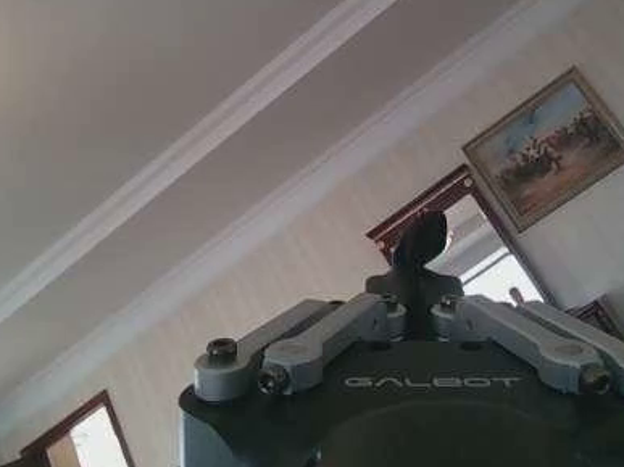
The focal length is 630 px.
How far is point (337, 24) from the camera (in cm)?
299.5
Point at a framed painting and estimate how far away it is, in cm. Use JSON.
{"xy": [549, 145], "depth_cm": 348.0}
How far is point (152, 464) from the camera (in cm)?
401.4
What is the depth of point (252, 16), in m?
2.73
